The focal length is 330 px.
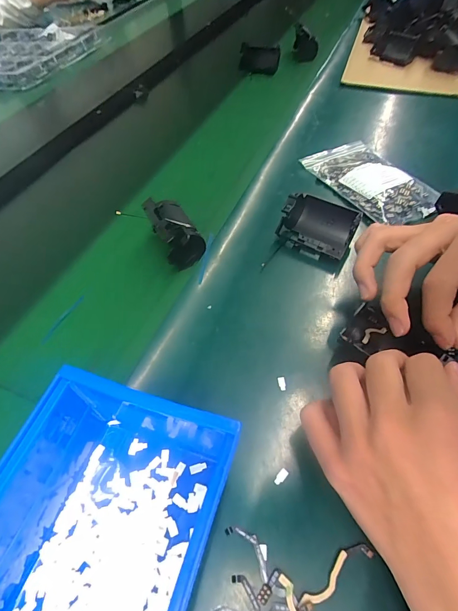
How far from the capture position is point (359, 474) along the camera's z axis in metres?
0.171

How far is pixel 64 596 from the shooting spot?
183 mm

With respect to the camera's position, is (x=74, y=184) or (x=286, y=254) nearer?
(x=286, y=254)

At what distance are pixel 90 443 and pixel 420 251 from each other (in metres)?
0.258

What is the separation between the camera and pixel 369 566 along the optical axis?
19.1cm

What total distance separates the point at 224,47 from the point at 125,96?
39.6 centimetres

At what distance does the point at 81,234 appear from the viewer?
1.657ft

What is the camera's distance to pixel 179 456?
0.224 metres

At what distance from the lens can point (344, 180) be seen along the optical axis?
38.9 centimetres

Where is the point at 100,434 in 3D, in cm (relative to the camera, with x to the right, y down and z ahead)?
(-8.9, 8.9, 23.0)

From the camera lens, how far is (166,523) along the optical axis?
202 mm

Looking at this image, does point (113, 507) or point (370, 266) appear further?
point (370, 266)

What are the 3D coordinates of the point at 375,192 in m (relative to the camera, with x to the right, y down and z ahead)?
(0.161, -0.124, 0.366)

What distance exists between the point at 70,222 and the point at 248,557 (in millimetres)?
476

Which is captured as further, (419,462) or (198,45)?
(198,45)

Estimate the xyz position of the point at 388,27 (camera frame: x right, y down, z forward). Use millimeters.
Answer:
(290, -505, 608)

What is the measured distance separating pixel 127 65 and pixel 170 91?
0.805 ft

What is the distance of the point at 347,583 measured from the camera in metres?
0.187

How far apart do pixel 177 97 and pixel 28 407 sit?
0.656m

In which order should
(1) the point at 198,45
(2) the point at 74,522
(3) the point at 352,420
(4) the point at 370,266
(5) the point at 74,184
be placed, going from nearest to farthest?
(3) the point at 352,420, (2) the point at 74,522, (4) the point at 370,266, (5) the point at 74,184, (1) the point at 198,45

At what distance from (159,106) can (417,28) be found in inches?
19.98

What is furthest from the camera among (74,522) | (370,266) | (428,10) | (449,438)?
(428,10)

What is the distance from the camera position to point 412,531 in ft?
0.502
